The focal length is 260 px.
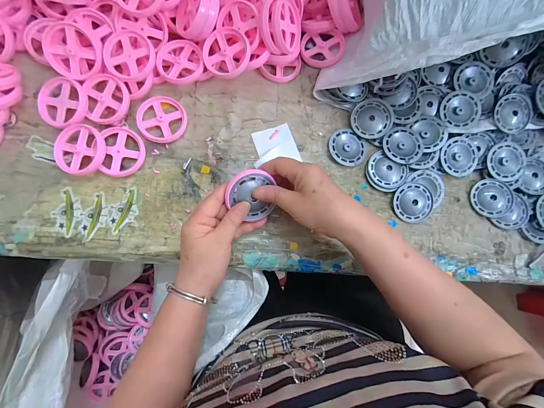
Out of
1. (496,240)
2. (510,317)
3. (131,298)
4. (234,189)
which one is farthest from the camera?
(510,317)

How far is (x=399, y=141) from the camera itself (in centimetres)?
38.7

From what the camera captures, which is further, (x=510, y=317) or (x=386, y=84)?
(x=510, y=317)

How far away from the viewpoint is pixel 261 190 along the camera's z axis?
11.99 inches

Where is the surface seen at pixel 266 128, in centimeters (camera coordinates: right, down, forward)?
(-0.8, -11.0, 38.5)

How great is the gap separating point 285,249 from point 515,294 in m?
1.226

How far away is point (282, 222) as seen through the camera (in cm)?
35.9

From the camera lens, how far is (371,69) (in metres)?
0.326

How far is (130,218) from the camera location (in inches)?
13.50

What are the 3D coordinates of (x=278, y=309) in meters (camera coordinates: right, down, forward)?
(0.011, 0.187, 0.466)

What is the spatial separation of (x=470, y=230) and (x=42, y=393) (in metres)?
0.639

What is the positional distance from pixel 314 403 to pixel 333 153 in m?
0.293

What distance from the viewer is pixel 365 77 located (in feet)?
1.093

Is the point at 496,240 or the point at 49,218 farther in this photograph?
the point at 496,240

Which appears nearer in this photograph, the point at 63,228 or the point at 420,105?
the point at 63,228

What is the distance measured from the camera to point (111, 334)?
568mm

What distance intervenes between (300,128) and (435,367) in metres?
0.314

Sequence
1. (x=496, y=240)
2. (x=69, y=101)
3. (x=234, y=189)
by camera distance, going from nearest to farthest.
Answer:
(x=234, y=189) → (x=69, y=101) → (x=496, y=240)

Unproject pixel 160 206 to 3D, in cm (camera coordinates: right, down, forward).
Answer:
(-14.8, 0.3, 35.0)

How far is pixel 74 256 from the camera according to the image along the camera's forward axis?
12.94 inches

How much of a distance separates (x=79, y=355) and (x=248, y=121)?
0.569 m

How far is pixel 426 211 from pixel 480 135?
14.9 cm

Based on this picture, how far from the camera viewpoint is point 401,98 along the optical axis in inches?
15.51
